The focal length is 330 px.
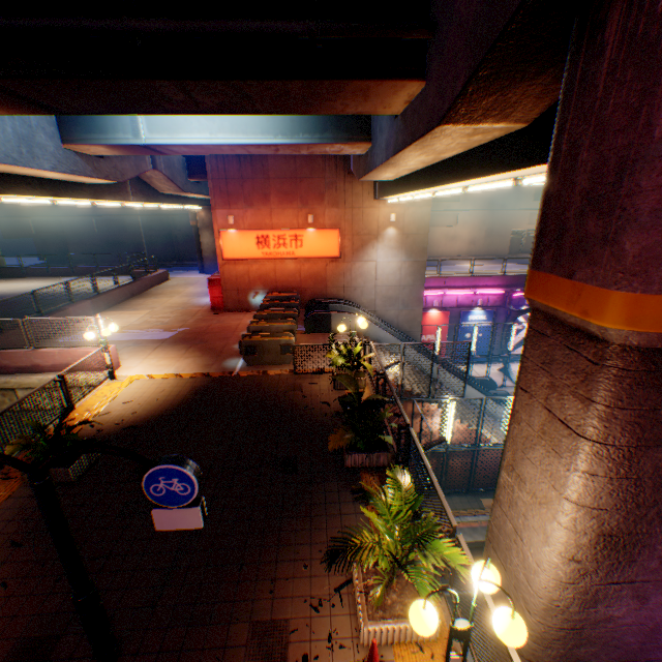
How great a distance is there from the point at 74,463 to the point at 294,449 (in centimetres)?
482

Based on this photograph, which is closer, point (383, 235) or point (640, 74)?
point (640, 74)

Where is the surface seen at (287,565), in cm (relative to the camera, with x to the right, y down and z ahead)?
(-74, 395, 557)

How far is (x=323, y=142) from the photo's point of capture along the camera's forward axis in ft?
34.9

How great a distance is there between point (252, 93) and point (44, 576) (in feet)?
29.6

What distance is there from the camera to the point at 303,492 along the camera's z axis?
701 cm

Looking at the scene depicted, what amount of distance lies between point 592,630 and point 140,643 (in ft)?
19.6

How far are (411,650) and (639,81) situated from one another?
6626 millimetres

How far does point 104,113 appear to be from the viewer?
23.3 feet

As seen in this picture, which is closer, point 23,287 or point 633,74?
point 633,74

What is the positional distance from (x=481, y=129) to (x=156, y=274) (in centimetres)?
2794

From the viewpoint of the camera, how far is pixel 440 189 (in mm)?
10133

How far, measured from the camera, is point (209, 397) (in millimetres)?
10695

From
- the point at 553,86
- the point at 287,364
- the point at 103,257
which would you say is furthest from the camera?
the point at 103,257

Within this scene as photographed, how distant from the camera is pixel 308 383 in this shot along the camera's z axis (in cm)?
1152

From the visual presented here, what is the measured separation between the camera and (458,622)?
11.3 ft

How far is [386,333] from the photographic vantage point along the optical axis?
54.0ft

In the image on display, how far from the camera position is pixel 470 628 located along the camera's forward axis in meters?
3.44

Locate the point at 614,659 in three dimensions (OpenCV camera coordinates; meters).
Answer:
(3.79, 4.38, 4.42)

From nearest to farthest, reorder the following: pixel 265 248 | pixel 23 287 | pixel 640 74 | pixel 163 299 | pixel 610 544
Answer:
1. pixel 640 74
2. pixel 610 544
3. pixel 265 248
4. pixel 163 299
5. pixel 23 287

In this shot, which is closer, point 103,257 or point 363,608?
point 363,608

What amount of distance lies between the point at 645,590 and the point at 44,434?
35.5 ft

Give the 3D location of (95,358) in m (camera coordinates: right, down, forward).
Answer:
(-8.77, 1.02, 12.34)
